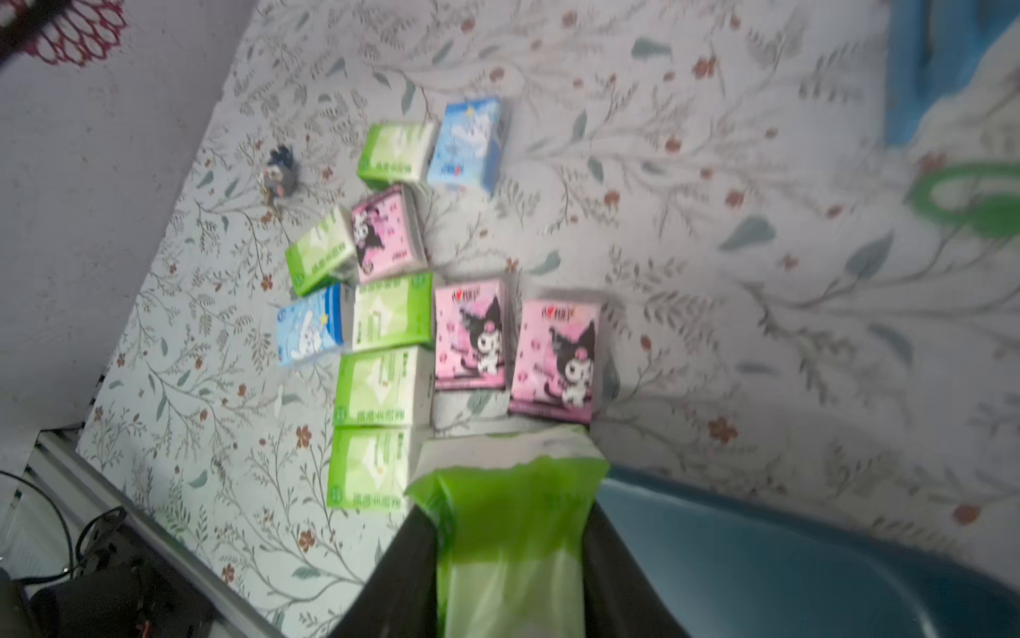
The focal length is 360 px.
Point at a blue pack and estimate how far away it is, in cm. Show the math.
Location: (473, 134)
Opposite edges: (459, 191), (479, 99)
Apparent size = √((479 - 459)² + (191 - 99)²) = 94 px
Actual size ≈ 7.5 cm
Depth = focal length × actual size / apparent size = 360 × 7.5 / 94 = 28.7 cm
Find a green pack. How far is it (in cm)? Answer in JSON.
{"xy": [384, 379], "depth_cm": 26.5}
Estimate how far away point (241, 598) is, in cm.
30.4
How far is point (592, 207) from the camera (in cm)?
26.8
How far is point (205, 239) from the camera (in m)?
0.437
